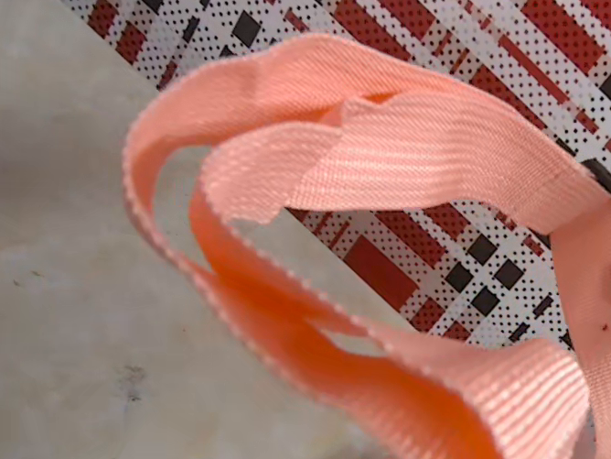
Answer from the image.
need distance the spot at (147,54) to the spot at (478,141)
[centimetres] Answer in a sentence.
Taking depth into account, the spot at (147,54) and the spot at (478,141) are 47.0 centimeters apart.
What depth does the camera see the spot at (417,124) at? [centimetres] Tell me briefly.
The spot at (417,124) sits 19.2 centimeters from the camera.
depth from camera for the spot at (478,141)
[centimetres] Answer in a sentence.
The spot at (478,141) has a depth from the camera of 20.6 centimeters.
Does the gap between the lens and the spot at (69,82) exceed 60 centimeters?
No.
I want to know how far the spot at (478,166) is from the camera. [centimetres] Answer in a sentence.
By my estimate, the spot at (478,166) is 21.2 centimeters from the camera.
